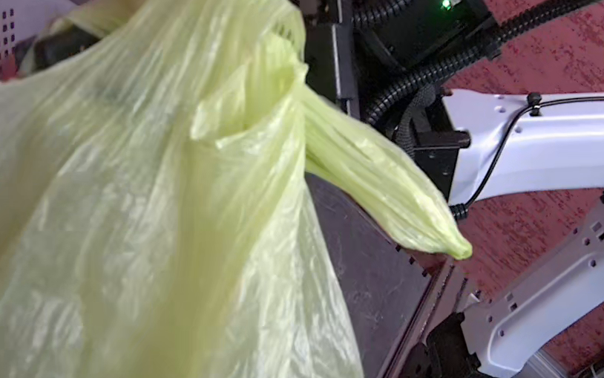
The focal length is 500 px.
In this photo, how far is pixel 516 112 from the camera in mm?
305

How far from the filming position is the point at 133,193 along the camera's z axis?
106 millimetres

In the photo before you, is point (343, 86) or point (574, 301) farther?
point (574, 301)

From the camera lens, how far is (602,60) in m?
0.64

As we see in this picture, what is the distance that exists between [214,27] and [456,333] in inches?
17.99

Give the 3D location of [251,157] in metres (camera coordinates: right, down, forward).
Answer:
(-0.010, -0.006, 0.106)

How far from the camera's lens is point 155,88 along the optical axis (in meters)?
0.11

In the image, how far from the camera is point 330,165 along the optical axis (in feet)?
0.46

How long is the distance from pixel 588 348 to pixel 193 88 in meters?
0.88

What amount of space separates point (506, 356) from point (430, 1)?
0.35 metres

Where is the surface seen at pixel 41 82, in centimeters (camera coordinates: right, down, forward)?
(-5.5, -2.2, 11.4)

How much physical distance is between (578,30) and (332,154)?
657 mm

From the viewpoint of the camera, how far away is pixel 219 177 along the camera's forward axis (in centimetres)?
10.6

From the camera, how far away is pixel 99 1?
139 mm

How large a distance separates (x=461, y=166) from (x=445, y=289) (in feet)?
1.79

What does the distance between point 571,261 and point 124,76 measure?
0.40m

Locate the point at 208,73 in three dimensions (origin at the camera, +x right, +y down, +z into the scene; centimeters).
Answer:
(-2.0, -2.4, 11.2)

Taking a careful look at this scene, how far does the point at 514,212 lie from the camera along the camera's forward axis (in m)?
0.77

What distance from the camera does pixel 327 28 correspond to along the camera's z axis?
0.611ft
